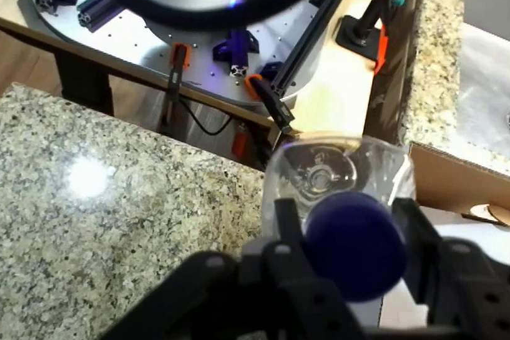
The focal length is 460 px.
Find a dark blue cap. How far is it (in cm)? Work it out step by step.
Location: (354, 248)
Endpoints: (328, 196), (380, 296)
Span in the image = √((380 − 328)² + (296 − 196)²) = 113 px
Physical span ≈ 3.6 cm
Distance = focal length × physical span ÷ span in the image = 460 × 3.6 ÷ 113 = 14.7 cm
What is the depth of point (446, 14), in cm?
94.9
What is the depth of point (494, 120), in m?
1.075
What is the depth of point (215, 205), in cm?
61.3
